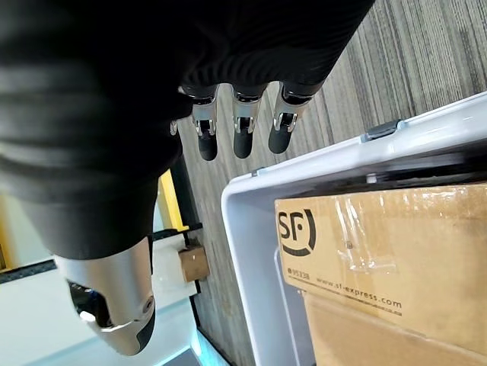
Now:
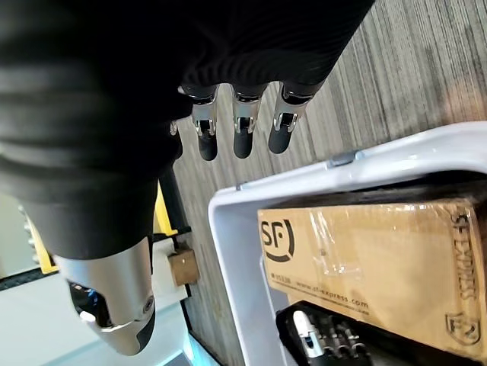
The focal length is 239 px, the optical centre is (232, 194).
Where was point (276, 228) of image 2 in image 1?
[295, 219]
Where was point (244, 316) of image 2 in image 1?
[256, 314]
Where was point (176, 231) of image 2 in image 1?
[188, 227]
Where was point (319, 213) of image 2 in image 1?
[346, 200]
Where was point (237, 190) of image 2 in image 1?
[253, 176]
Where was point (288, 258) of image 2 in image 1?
[308, 252]
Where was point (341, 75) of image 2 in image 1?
[365, 63]
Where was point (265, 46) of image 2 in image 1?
on the gripper
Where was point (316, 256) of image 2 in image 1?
[341, 249]
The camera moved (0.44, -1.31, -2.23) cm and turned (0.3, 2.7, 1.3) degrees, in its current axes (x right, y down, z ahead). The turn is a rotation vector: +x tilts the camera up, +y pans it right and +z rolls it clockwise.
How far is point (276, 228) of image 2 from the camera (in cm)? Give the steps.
Same point in image 1: (295, 219)
Lens distortion: small
Corrected for the turn = (295, 219) rotated by (-0.3, -2.7, -1.3) degrees = (284, 219)
Shift in y = 219 − 228 = -9 px, too small to triangulate
Depth ≈ 28.0 cm
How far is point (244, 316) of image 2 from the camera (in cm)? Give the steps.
Same point in image 1: (256, 314)
Lens distortion: small
Corrected for the turn = (256, 314) rotated by (-0.3, -2.7, -1.3) degrees = (247, 315)
Shift in x = 247 − 244 = 3 px, too small to triangulate
Depth ≈ 39.5 cm
